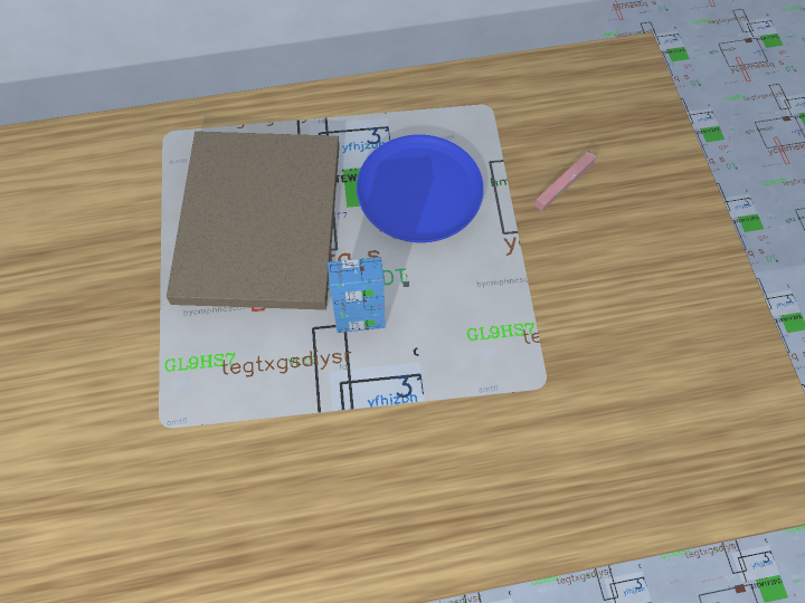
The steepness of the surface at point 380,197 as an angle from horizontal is 0 degrees.
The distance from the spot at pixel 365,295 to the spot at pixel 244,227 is 206 mm.
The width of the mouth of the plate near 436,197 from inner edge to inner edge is 155 mm.
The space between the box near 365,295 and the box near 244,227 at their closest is 11 mm.
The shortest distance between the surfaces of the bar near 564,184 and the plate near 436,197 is 65 mm.
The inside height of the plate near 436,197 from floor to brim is 11 mm.
